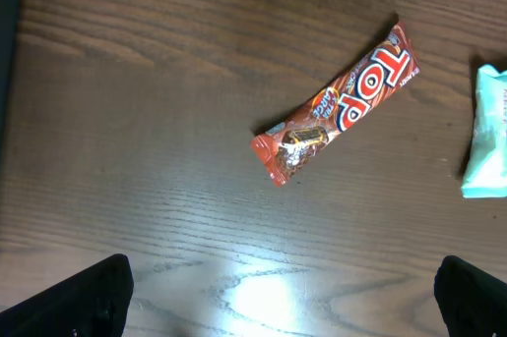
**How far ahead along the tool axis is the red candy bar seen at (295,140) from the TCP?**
19.0 cm from the fingertips.

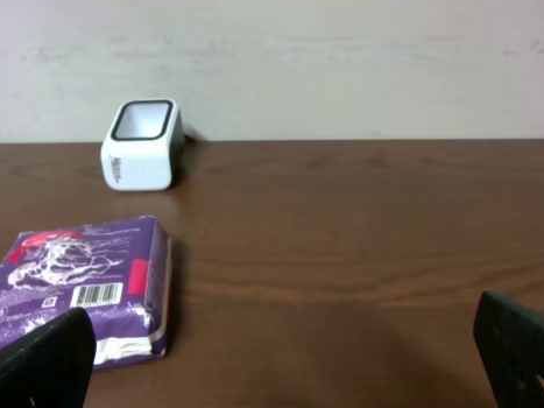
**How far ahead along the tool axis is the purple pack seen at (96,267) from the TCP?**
16.0 cm from the fingertips.

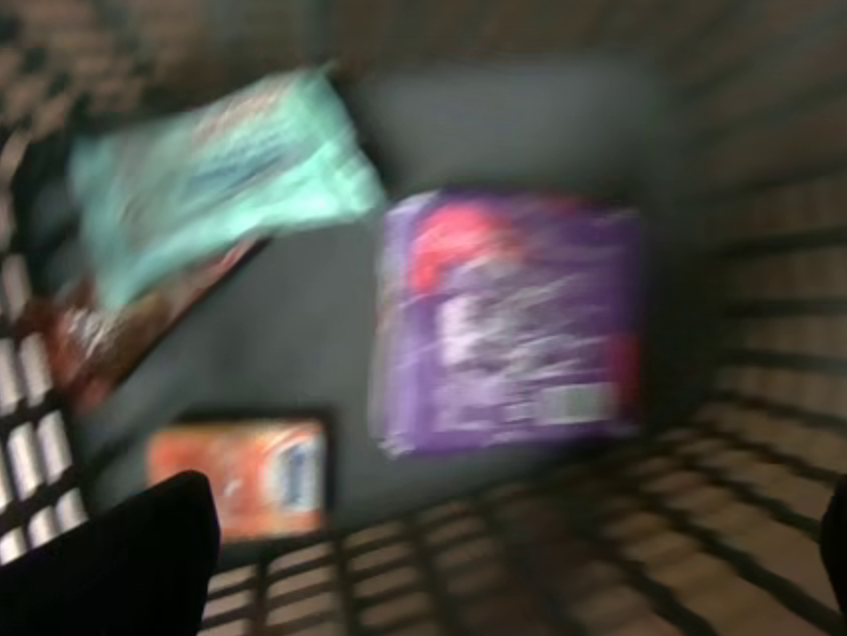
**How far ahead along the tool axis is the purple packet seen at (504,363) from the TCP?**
19.2 cm from the fingertips.

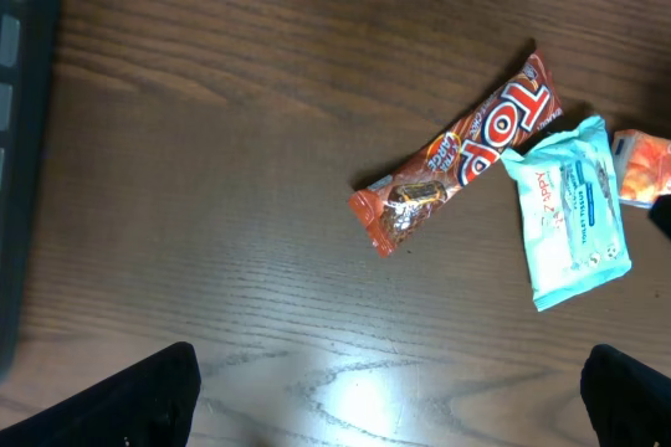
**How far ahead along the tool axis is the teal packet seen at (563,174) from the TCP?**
19.6 cm from the fingertips.

